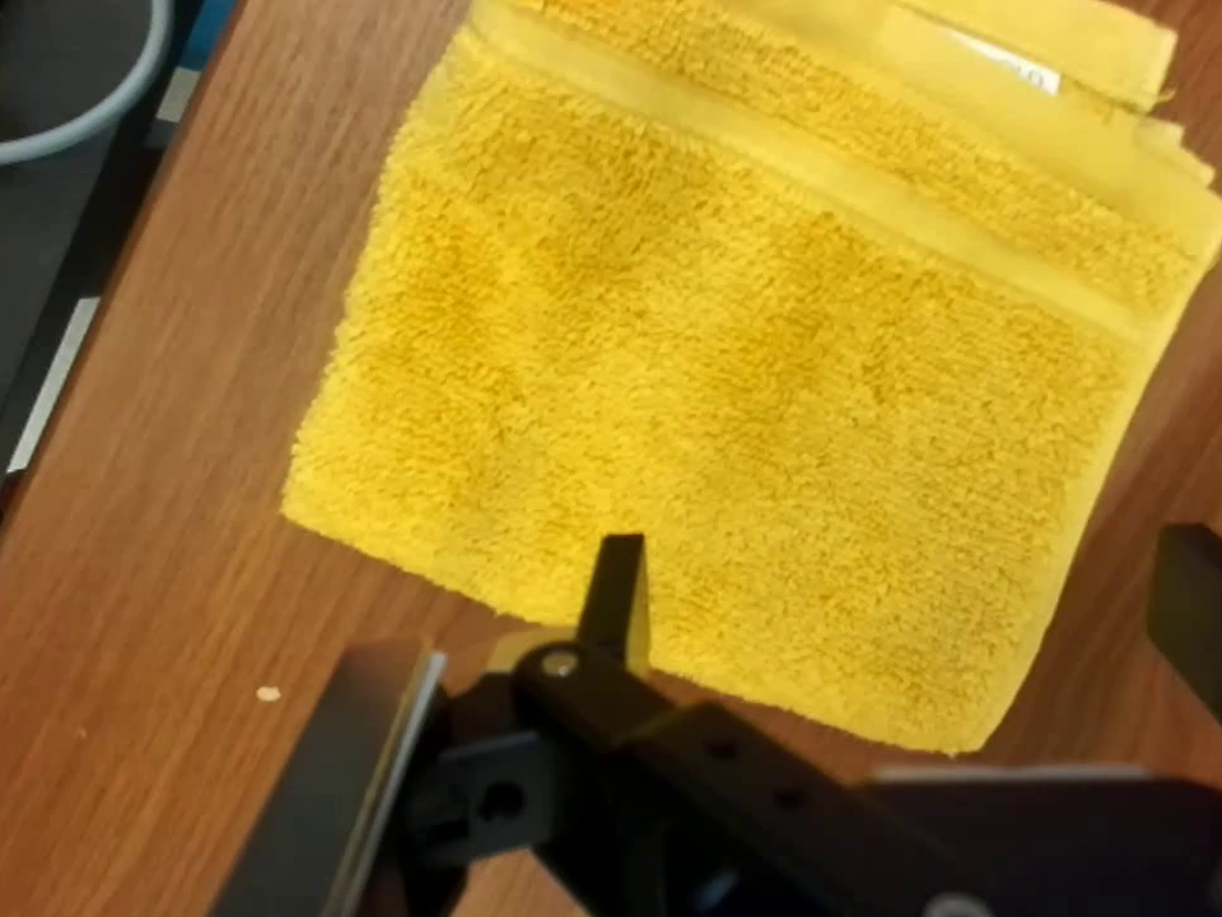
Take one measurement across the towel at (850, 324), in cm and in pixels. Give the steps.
Actual span ≈ 18.9 cm
Opposite edges: (385, 157), (1128, 424)
Span in pixels = √((1128 - 385)² + (424 - 157)²) = 790 px
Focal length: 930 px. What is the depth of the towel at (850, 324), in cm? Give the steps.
Distance from the camera = focal length · actual span / span in pixels = 930 · 18.9 / 790 = 22.2 cm
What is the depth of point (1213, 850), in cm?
8.3
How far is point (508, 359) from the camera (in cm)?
22.2
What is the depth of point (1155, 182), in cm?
22.3
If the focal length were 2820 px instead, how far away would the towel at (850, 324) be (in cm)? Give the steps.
Distance from the camera = focal length · actual span / span in pixels = 2820 · 18.9 / 790 = 67.5 cm
